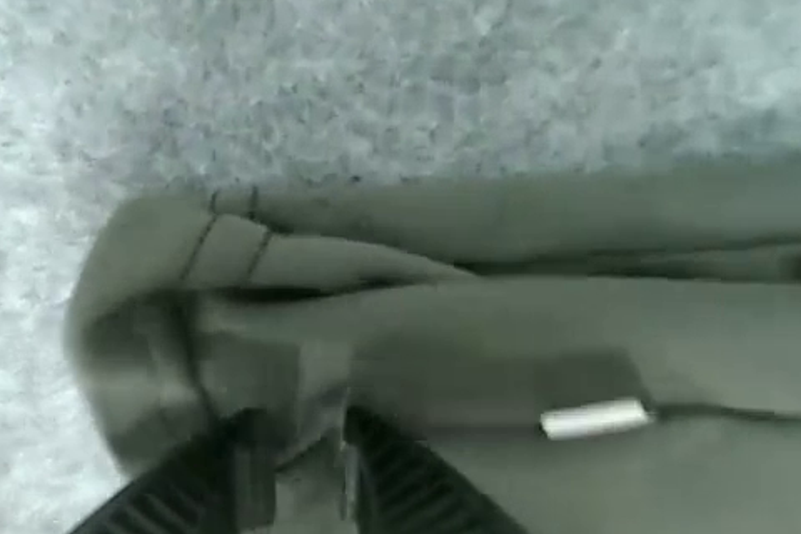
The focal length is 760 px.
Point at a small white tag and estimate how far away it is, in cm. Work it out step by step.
Pixel: (623, 414)
Edges: (543, 428), (648, 411)
Span in the image = sqrt((648 - 543)^2 + (428 - 411)^2) = 106 px
Physical span: about 1.7 cm
Depth = focal length * physical span / span in the image = 760 * 1.7 / 106 = 12.2 cm
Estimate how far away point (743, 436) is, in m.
0.130
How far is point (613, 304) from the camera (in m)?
0.123
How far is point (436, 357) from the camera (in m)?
0.128
